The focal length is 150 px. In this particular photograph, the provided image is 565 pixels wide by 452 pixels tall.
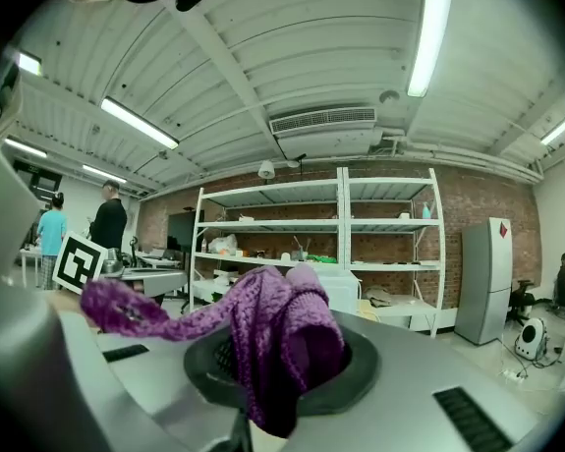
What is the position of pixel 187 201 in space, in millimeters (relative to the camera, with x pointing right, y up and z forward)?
(-2237, 583, 3135)

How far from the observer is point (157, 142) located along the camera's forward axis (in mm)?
2073

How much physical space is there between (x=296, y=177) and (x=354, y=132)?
3.550 feet

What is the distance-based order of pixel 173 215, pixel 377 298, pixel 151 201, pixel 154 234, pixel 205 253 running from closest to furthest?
pixel 377 298
pixel 205 253
pixel 173 215
pixel 154 234
pixel 151 201

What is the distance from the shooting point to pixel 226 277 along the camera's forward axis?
1923 millimetres

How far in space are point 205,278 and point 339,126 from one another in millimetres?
3266

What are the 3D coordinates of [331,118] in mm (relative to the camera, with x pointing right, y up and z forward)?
(569, 1266, 1488)

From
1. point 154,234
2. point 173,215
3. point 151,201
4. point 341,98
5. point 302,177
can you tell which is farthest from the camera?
point 151,201

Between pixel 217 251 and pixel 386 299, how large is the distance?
2.183m

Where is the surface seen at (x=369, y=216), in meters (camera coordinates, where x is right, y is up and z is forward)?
(1.200, 0.137, 1.866)

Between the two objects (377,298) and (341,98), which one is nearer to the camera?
(377,298)

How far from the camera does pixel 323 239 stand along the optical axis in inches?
79.23

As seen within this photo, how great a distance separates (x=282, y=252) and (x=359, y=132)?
1.914 metres

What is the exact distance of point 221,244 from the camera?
2075 millimetres

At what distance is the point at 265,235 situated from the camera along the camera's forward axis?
2.312 meters

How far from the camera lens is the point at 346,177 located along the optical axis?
140.8cm

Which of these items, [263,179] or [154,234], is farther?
[154,234]

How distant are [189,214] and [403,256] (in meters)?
3.441

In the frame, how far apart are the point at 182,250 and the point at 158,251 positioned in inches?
43.71

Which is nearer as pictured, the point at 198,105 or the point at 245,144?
the point at 198,105

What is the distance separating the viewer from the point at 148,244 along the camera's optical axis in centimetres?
353.4

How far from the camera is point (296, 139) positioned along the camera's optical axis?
179.4 centimetres

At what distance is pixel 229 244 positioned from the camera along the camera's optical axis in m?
2.109
